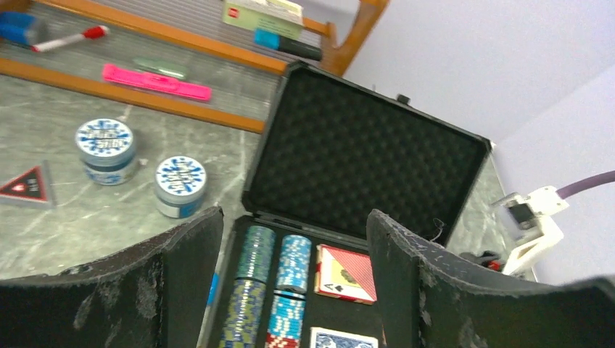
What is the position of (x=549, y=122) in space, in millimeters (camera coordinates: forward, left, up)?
(746, -585, 128)

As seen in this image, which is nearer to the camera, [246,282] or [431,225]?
[246,282]

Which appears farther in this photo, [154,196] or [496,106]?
[496,106]

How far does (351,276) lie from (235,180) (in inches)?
9.11

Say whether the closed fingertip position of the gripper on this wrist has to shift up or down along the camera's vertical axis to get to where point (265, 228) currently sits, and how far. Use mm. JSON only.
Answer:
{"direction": "down", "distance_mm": 51}

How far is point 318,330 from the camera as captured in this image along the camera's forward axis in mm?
379

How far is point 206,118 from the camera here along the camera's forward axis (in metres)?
0.529

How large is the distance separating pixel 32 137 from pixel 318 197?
400mm

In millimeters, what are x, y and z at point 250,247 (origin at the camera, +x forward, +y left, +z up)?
(393, 70, -90)

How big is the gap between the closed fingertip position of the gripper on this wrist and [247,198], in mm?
283

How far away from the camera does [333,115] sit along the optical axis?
0.434 m

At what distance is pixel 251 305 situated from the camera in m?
0.356

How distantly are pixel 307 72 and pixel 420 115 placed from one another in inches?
6.85

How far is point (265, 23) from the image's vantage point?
17.57 inches

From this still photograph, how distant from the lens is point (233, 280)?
0.377 meters

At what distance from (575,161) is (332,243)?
608 mm

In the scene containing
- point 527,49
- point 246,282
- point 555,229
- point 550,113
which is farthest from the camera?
point 550,113

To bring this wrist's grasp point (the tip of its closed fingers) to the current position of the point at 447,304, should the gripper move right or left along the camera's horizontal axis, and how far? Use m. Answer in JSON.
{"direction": "right", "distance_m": 0.035}

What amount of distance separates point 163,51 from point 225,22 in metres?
0.197

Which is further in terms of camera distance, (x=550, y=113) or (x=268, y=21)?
(x=550, y=113)

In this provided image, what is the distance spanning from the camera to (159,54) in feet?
1.832

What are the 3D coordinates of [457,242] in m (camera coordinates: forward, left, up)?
(0.621, -0.302, -0.133)

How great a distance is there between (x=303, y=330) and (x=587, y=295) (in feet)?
1.254

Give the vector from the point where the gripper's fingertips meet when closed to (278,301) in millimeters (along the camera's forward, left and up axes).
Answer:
(226, 27, -134)

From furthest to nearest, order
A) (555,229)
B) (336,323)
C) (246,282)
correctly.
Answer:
(336,323), (246,282), (555,229)

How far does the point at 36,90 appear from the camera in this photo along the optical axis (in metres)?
0.453

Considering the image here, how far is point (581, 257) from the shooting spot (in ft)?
2.071
